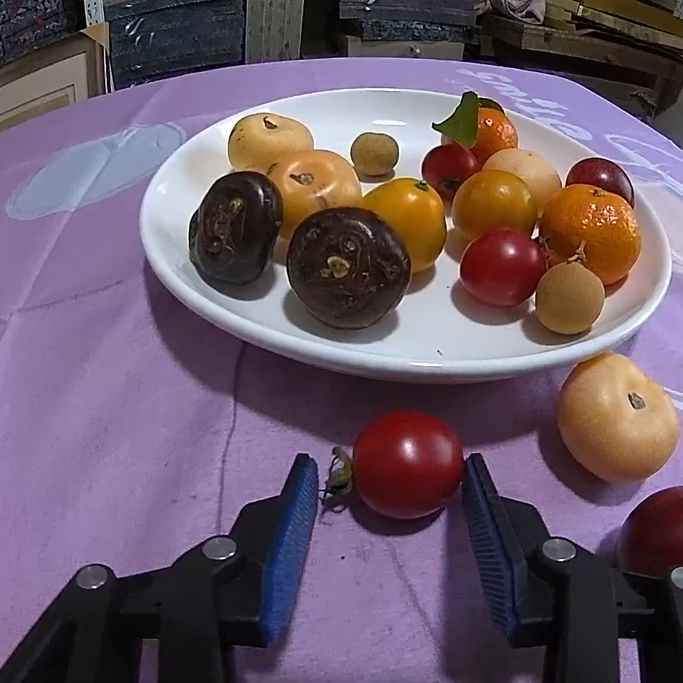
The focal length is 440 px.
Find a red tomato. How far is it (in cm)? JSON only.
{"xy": [407, 464], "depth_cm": 10.9}
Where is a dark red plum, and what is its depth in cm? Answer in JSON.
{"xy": [679, 534], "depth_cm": 9.2}
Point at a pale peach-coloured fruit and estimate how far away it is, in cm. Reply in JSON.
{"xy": [616, 416], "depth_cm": 12.0}
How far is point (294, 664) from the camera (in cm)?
9.4
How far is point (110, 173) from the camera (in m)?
0.262
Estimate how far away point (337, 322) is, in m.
0.150
